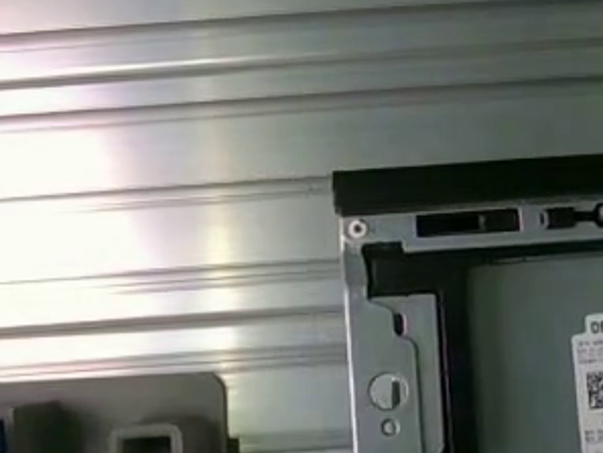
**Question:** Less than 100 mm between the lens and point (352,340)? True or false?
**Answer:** false

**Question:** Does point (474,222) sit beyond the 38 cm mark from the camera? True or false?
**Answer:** false

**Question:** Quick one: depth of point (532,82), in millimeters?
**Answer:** 379 mm

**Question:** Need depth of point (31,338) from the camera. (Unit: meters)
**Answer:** 0.388 m

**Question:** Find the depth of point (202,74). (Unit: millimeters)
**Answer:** 396 mm

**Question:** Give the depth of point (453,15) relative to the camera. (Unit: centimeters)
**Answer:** 38.8 cm

